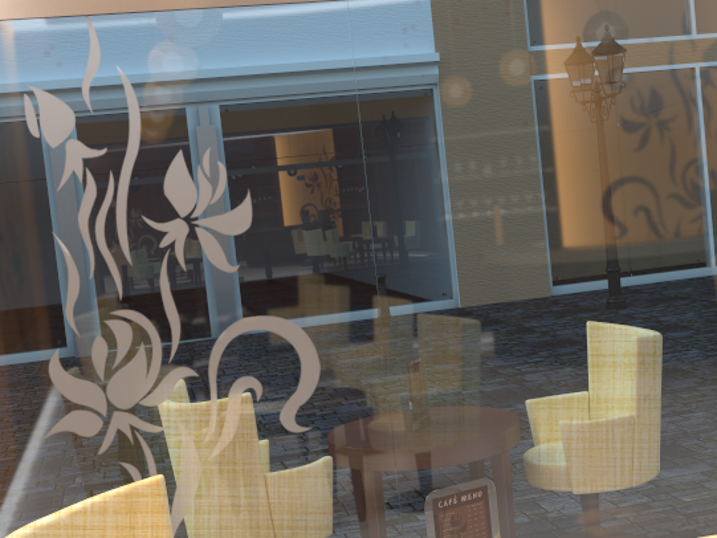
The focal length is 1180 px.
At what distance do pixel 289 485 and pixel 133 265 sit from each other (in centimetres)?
104

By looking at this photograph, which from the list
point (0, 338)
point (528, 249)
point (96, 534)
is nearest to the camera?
point (96, 534)

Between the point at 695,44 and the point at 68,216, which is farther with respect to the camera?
the point at 695,44

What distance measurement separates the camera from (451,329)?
15.4ft

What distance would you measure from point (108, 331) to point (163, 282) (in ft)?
0.89

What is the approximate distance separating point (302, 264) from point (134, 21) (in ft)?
3.60

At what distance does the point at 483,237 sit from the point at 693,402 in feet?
3.84

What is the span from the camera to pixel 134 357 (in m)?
4.46

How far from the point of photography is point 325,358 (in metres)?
4.60

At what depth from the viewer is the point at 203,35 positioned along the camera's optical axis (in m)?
4.46

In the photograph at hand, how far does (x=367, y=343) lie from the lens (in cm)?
463

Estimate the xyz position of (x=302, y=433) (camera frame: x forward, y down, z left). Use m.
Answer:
(4.60, 0.64, 0.22)

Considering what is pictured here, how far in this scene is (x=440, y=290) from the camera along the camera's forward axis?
468cm

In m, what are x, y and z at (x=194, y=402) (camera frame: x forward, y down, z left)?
(4.51, 0.51, 0.62)

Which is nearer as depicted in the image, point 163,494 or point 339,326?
point 163,494

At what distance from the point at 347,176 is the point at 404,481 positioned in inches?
48.5

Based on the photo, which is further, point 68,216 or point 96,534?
point 68,216

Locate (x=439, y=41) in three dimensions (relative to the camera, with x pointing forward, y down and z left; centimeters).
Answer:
(463, -90, -32)

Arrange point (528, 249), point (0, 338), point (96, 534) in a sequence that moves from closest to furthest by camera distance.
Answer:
point (96, 534) < point (0, 338) < point (528, 249)

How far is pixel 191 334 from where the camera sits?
4496 mm

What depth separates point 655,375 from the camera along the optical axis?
4870 millimetres

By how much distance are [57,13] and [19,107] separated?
1.21 ft

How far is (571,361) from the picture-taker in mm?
4796
